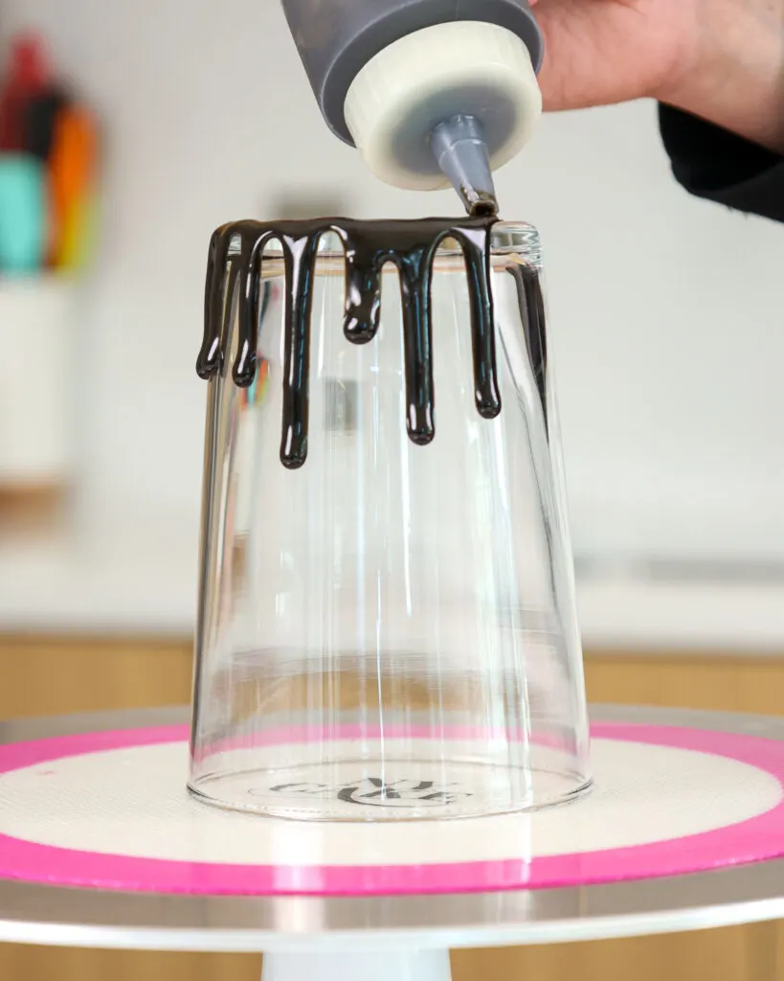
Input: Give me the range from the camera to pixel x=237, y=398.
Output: I'd say 44.6cm.
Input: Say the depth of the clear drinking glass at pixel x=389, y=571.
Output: Roughly 42.6cm from the viewpoint.
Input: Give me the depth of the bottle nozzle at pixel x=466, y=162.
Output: Maybe 45.3cm.
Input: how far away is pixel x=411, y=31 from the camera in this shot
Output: Depth: 44.7cm.
